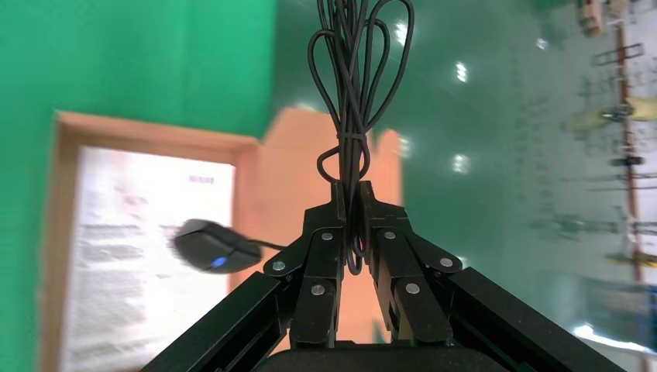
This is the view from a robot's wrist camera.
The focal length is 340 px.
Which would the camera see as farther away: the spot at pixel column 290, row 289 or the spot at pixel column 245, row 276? The spot at pixel column 245, row 276
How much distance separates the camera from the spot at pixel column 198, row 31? Roughly 0.396 m
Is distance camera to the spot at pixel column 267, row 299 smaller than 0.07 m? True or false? False
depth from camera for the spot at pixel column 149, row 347 Roughly 0.334 m
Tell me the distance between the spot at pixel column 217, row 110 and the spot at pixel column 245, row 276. Roughly 0.198 m
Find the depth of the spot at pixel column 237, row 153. Roughly 0.398 m
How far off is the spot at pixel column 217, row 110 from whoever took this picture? Roughly 0.403 m
